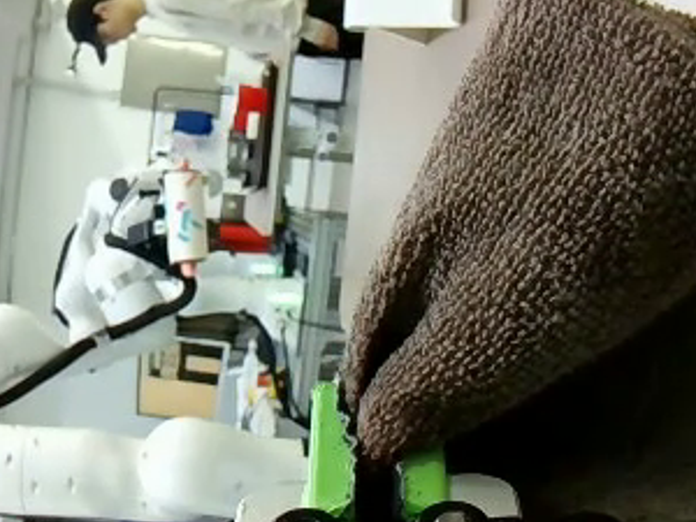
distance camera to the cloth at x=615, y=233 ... 10 cm
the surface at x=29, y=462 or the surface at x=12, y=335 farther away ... The surface at x=12, y=335
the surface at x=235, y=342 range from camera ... 313 cm
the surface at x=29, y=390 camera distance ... 109 cm
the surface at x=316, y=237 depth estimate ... 245 cm
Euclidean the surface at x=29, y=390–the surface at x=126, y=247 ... 24 cm
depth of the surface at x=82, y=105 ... 568 cm
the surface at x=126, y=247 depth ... 116 cm
